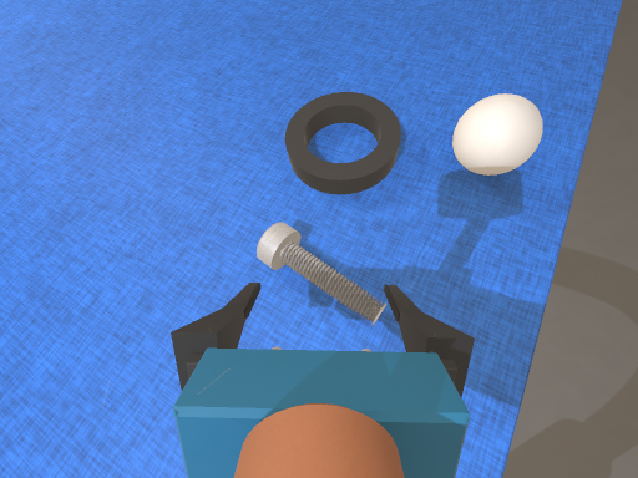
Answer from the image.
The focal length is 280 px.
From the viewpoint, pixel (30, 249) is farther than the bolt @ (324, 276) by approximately 7.0 centimeters.
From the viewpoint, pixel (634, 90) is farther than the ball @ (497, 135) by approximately 85.9 centimeters.
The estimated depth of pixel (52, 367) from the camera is 23.4 centimeters.
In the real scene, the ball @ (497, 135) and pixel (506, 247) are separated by 9.3 centimeters, point to point.
